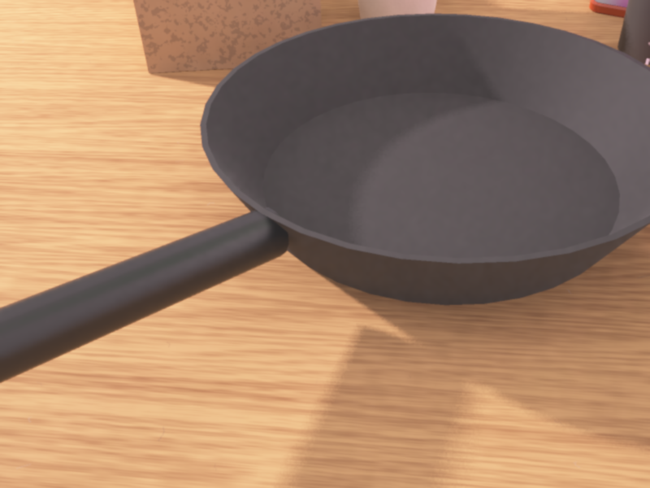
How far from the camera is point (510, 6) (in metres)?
0.56

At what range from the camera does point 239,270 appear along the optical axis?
27.2cm

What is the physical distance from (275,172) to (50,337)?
0.18 meters

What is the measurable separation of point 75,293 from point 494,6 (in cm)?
45.0

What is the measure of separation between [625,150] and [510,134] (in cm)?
6.3

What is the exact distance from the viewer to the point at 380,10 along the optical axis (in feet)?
1.72

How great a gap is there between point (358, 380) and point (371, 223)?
95mm

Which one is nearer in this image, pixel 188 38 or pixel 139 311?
pixel 139 311

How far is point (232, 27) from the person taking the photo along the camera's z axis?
471 millimetres

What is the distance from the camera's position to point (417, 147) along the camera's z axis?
0.39 m

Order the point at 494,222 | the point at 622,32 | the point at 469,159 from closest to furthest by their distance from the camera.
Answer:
the point at 494,222 < the point at 469,159 < the point at 622,32

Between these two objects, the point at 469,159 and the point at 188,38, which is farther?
the point at 188,38

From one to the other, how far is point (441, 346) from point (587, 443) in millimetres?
66

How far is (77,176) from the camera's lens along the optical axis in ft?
1.28

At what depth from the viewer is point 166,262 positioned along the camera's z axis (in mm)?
249

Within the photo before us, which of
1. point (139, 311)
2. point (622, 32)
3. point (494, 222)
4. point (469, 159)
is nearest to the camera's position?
point (139, 311)

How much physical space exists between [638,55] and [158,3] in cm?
32.0

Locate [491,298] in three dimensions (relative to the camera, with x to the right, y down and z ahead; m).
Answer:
(0.070, 0.023, 0.295)

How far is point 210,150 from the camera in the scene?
1.055ft

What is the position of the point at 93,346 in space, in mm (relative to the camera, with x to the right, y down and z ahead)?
(-97, 43, 291)

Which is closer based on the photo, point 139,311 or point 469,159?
point 139,311

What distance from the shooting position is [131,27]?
0.56 meters

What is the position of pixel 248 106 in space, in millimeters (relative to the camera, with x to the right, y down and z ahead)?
(-43, -76, 386)
